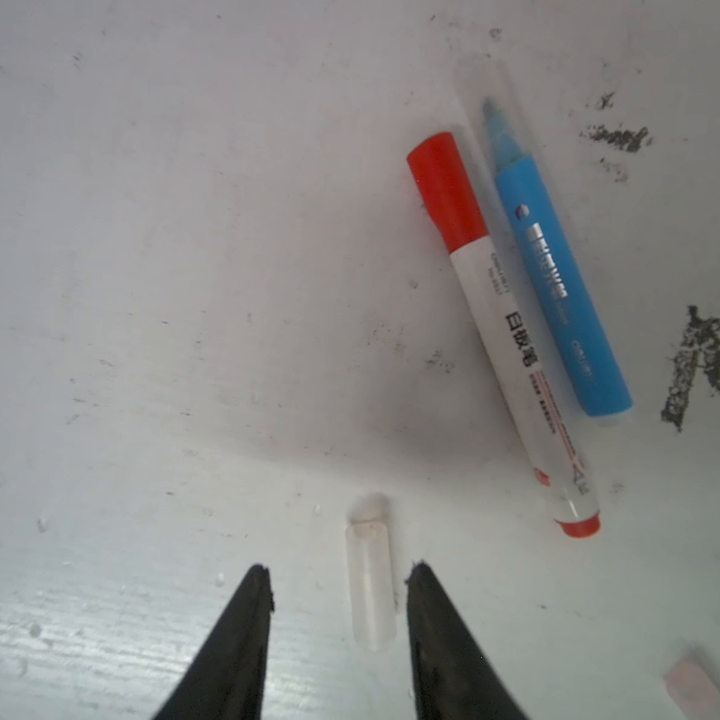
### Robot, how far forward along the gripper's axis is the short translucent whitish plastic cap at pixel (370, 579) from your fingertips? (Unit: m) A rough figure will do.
0.04 m

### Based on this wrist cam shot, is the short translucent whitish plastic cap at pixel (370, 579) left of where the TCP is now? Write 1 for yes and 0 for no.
0

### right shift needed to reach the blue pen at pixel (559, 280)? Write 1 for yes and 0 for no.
1

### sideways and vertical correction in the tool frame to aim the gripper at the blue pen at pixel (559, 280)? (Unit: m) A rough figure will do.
right by 0.08 m; up by 0.04 m

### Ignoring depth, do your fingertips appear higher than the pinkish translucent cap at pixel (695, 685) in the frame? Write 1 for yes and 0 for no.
1

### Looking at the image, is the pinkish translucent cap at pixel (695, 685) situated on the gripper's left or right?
right

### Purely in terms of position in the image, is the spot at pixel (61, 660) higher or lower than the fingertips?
lower

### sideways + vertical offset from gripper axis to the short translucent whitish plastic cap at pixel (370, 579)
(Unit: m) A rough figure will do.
right by 0.01 m; down by 0.05 m

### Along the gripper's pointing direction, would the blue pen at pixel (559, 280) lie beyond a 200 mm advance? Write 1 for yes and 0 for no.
0

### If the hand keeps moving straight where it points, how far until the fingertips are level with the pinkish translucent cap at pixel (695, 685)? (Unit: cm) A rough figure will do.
2 cm

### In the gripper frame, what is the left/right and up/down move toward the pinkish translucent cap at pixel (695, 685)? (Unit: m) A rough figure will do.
right by 0.14 m; down by 0.09 m

